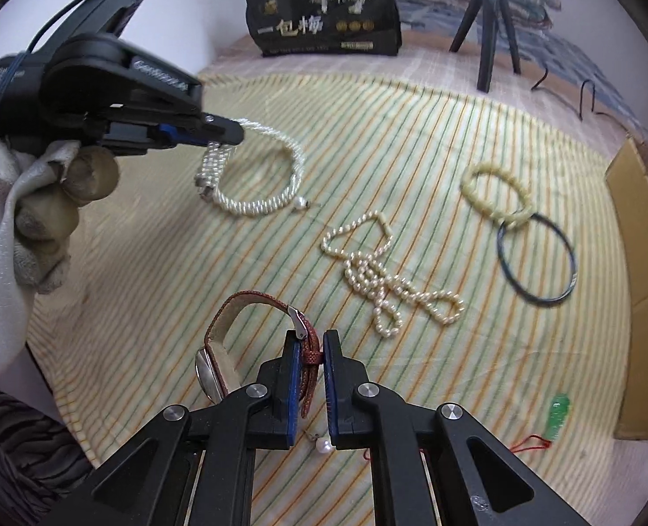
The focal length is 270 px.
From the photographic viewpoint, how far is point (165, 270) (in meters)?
0.186

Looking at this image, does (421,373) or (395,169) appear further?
(395,169)

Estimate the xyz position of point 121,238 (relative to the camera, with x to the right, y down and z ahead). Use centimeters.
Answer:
(-20.0, -2.5, 21.4)

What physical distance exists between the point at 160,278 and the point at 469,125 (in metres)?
0.299

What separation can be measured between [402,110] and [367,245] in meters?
0.154

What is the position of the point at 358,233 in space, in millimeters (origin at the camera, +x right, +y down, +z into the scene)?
(22, -19, 170)

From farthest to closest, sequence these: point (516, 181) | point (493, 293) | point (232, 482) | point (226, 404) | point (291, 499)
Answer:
point (516, 181) > point (493, 293) > point (291, 499) > point (226, 404) > point (232, 482)

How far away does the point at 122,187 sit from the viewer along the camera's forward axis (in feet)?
0.828

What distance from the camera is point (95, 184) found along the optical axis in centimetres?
8.6

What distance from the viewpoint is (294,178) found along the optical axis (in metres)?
0.201

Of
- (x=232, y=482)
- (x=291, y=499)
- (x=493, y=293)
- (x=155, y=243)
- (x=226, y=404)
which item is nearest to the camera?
(x=232, y=482)

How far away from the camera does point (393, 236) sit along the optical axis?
0.163 meters

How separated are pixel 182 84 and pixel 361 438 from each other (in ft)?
0.526

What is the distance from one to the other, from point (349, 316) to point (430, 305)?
4.7cm

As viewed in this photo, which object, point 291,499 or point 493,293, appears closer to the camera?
point 291,499

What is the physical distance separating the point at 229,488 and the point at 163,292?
0.173m

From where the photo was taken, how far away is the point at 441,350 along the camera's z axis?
0.427 ft

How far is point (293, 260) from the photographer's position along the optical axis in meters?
0.170

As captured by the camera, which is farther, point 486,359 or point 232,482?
point 486,359

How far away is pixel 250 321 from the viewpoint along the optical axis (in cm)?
15.7

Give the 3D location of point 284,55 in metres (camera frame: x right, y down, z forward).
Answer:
(-0.059, -0.340, 0.343)

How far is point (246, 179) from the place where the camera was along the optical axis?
0.693 feet

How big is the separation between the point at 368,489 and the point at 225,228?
19.5 cm
